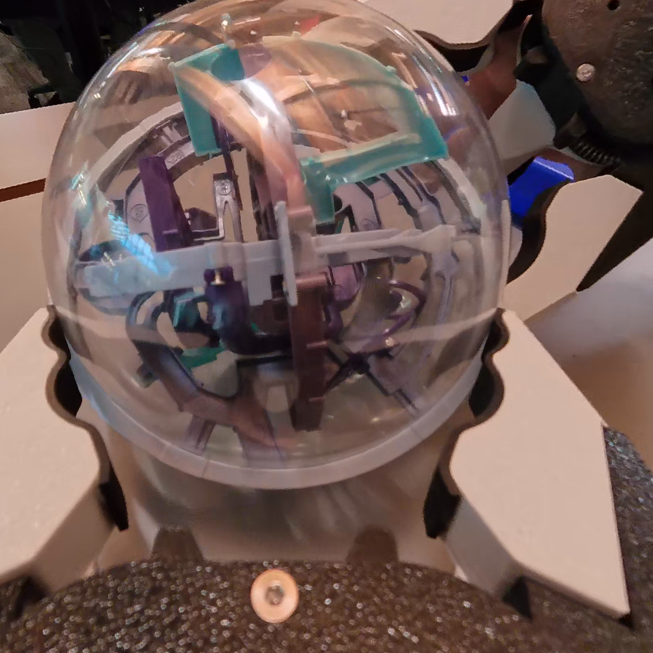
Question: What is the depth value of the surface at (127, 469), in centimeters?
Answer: 16 centimetres

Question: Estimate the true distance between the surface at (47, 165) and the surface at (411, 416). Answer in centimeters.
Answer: 38 centimetres

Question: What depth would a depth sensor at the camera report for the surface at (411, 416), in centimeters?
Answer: 12 centimetres

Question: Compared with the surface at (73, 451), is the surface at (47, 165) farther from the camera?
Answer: yes

